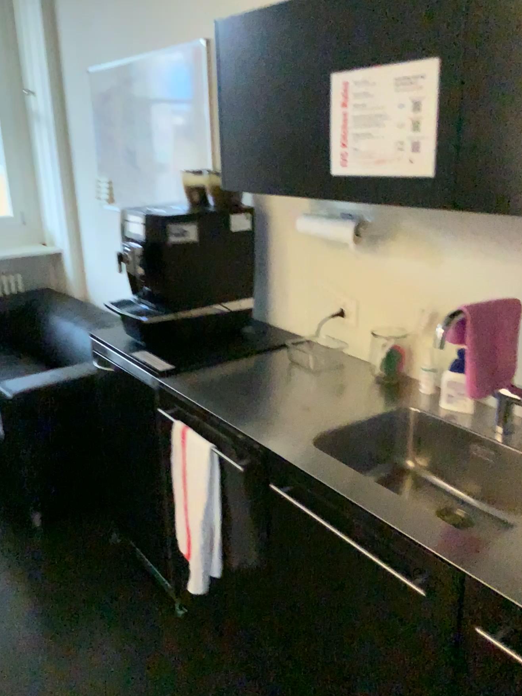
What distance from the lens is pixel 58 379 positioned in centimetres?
263

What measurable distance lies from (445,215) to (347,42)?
0.47m

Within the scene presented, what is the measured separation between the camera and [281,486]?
1.47 meters

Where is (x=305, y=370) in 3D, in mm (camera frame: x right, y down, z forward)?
(142, 72, 2017)

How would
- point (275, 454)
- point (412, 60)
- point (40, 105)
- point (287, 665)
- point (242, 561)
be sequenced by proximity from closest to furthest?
point (412, 60) → point (275, 454) → point (287, 665) → point (242, 561) → point (40, 105)

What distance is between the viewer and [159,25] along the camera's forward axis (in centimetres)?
273

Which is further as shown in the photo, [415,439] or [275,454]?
[415,439]

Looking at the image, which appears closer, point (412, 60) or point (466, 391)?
point (412, 60)

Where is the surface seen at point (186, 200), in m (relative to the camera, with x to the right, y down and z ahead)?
(-0.28, -0.56, 2.41)

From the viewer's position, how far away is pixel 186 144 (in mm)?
2682

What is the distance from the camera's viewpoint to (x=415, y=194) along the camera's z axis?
4.22 ft

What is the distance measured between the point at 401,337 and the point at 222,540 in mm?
789

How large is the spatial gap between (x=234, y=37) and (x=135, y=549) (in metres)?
1.89

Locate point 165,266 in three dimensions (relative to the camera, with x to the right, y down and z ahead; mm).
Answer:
(-326, -278, 2164)

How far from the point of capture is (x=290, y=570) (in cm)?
152

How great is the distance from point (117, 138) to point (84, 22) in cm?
68

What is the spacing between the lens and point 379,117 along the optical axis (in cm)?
134

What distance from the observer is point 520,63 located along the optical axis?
3.42 feet

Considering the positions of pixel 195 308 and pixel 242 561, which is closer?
pixel 242 561

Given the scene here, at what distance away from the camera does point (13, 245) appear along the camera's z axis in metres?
4.34

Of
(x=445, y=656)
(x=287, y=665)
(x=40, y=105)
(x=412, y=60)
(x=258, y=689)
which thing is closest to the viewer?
(x=445, y=656)

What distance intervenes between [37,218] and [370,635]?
151 inches

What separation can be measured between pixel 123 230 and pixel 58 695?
220 cm
